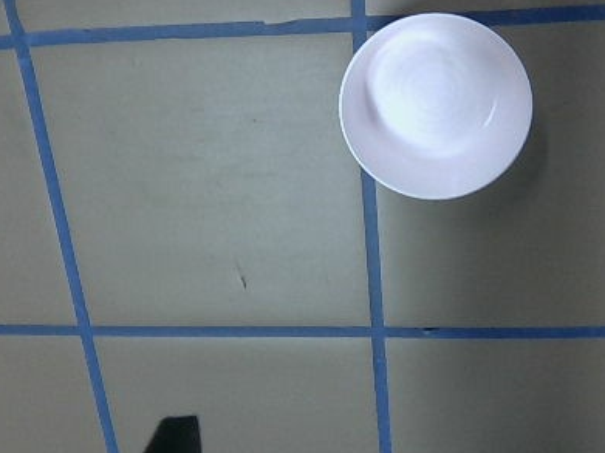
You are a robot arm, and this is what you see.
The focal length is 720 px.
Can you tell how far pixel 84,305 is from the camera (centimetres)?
60.1
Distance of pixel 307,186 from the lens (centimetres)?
52.2
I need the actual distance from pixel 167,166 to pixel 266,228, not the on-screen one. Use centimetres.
8.6
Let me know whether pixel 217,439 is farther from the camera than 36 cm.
Yes
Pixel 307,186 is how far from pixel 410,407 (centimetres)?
20.8
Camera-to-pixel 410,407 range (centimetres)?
59.1
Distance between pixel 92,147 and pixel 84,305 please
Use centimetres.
13.9
